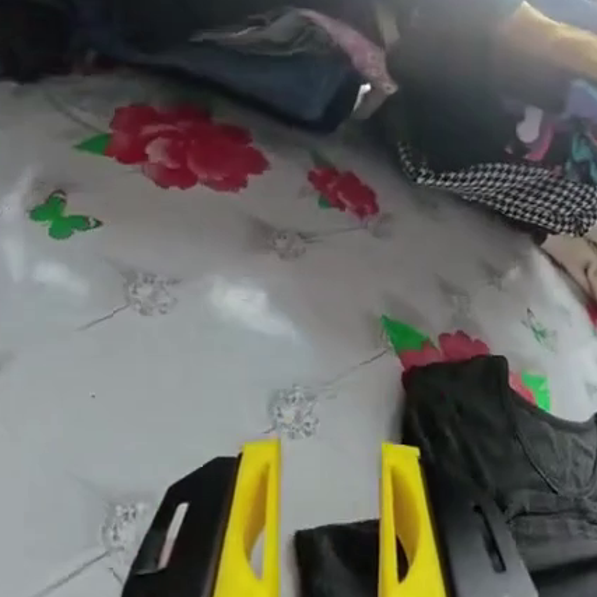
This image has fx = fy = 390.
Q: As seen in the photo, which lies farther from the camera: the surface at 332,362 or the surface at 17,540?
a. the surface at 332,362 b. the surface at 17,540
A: a
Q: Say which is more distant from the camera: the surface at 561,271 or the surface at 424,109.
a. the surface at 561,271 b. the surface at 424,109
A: a
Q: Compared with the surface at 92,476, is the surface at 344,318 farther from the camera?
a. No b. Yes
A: b
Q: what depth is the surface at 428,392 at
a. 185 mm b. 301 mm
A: b
